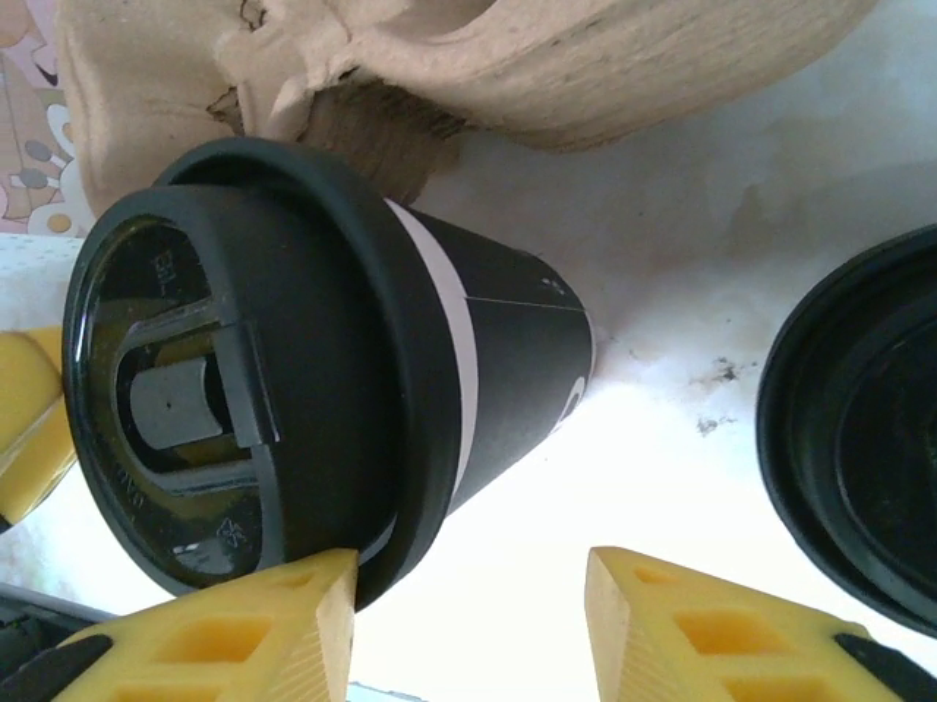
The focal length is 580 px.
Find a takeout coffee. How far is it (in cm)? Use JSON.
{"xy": [295, 380], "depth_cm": 7.8}
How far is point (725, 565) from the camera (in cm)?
17.0
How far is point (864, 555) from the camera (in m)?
0.11
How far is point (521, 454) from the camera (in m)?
0.14
